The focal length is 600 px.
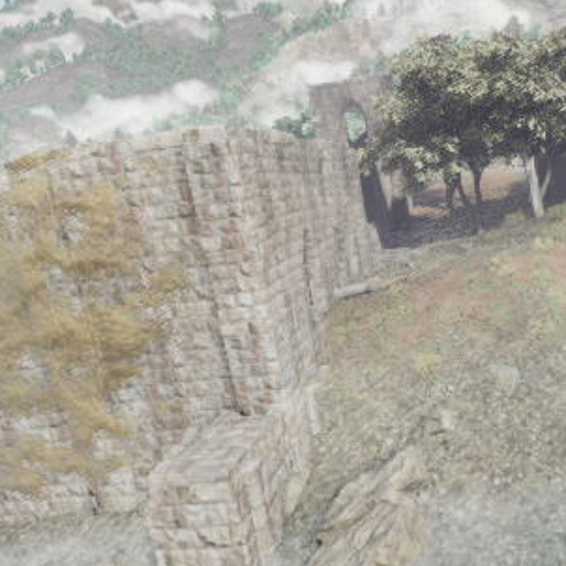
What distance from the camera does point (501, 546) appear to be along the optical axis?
11.5m

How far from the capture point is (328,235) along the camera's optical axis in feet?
76.6

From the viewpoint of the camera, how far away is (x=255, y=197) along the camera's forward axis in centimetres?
1529

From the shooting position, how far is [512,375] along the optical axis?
16095mm

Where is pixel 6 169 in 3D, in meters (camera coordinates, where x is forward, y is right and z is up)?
(16.18, -6.49, 2.70)

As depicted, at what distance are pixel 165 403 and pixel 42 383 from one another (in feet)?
11.2

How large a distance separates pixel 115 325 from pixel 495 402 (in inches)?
404

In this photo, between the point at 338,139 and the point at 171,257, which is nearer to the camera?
the point at 171,257

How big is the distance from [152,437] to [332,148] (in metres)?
14.3

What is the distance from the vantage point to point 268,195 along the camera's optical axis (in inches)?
673

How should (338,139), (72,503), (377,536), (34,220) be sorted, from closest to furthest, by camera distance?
1. (377,536)
2. (34,220)
3. (72,503)
4. (338,139)

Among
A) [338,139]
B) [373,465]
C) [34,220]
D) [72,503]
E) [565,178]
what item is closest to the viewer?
[373,465]

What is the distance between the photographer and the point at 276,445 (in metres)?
14.6

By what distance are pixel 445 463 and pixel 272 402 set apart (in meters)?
4.59

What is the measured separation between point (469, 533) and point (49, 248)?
1211 centimetres

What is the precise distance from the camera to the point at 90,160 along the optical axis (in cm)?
1582

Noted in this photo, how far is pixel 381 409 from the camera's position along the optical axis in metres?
16.9

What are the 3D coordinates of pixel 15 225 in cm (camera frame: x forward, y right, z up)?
(1641, -640, 137)

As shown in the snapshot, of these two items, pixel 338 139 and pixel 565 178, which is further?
pixel 338 139

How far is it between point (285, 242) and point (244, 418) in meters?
5.35

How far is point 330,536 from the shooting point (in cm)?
1283

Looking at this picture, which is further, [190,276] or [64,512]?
[64,512]

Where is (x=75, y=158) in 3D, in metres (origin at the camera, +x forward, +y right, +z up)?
(15.92, -4.84, 2.99)
